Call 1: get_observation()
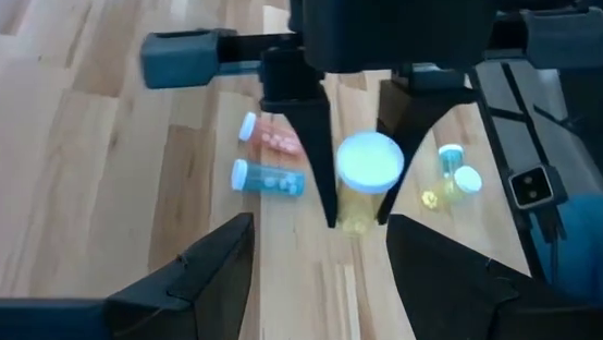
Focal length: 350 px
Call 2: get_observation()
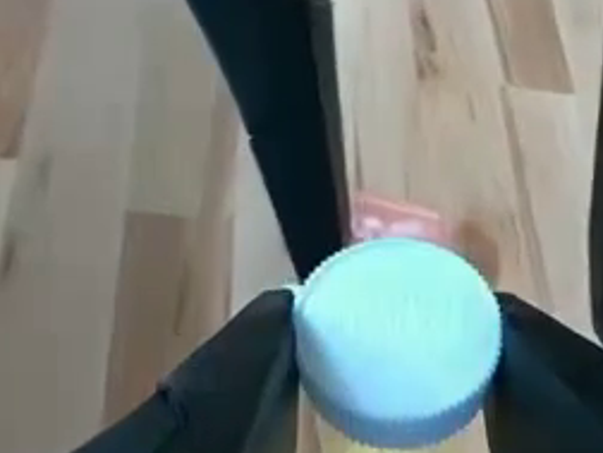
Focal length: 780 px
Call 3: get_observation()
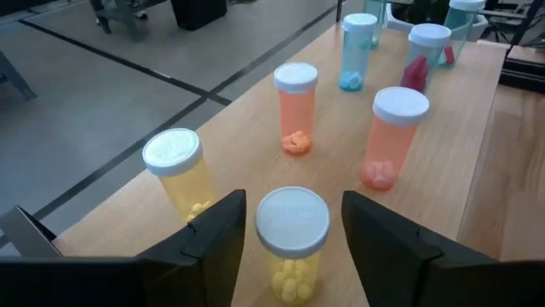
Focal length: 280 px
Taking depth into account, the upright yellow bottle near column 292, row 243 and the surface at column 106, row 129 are 212.5 cm apart.
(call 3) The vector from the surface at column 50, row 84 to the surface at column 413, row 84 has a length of 298.3 cm.
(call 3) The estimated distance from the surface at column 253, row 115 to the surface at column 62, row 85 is 279.1 cm.
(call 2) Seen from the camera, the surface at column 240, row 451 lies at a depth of 6.3 cm.
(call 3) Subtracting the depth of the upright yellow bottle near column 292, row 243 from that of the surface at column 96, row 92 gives 211.6 cm.
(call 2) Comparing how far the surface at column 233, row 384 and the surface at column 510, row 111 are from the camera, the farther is the surface at column 510, row 111.
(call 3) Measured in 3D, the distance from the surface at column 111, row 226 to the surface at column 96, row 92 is 249.8 cm.
